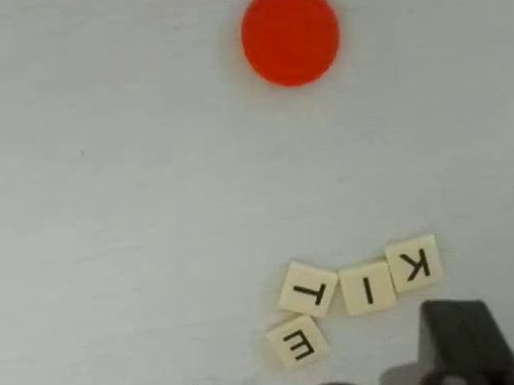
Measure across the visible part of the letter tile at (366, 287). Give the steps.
Real size ≈ 2.0 cm
Edge pixels: (340, 294), (392, 281)
Apparent size = √((392 - 340)² + (294 - 281)²) = 54 px
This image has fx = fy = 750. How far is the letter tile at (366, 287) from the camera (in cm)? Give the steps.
Depth = focal length · real size / apparent size = 750 · 2.0 / 54 = 27.8 cm
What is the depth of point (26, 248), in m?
0.272
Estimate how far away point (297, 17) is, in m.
0.243
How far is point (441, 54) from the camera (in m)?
0.251
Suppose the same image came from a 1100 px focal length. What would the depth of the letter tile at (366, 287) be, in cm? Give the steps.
Depth = focal length · real size / apparent size = 1100 · 2.0 / 54 = 40.7 cm
